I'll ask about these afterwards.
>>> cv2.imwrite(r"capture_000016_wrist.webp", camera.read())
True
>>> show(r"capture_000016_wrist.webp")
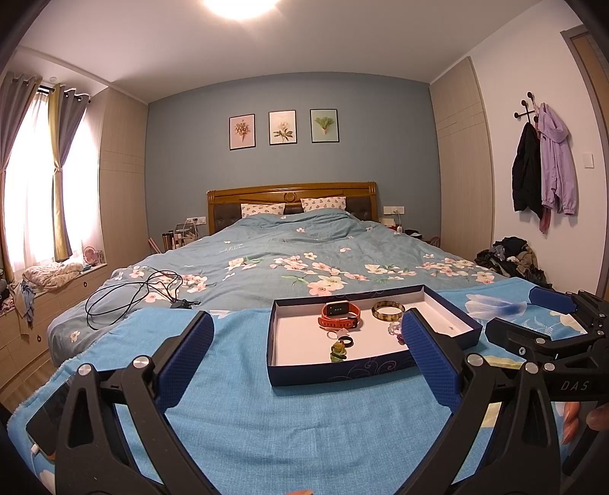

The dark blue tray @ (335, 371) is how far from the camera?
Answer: ~0.23 m
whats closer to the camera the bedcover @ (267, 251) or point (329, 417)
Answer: point (329, 417)
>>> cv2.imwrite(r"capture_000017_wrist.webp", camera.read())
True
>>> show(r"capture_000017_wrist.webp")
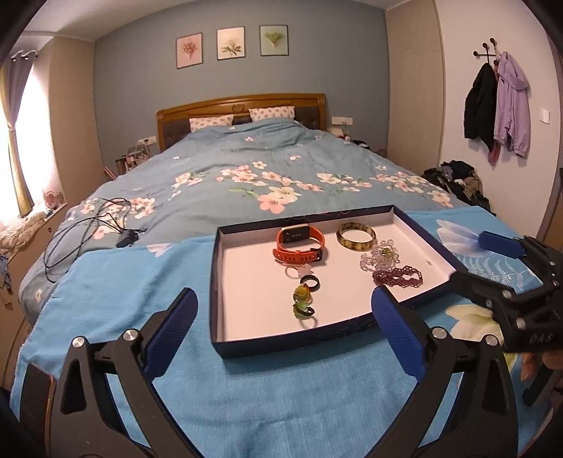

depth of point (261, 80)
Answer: ~1.85 m
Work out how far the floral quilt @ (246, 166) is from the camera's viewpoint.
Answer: ~0.85 m
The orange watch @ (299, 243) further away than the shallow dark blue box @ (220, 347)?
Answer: yep
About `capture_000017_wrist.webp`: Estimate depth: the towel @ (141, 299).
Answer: ~0.21 m
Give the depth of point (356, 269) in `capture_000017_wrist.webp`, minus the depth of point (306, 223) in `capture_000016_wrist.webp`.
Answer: -1.76 m
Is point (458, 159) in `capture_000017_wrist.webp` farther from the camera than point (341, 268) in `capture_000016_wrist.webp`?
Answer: yep
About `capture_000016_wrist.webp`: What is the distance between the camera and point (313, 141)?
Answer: ~2.32 m
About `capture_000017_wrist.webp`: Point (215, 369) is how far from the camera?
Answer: ~0.15 m
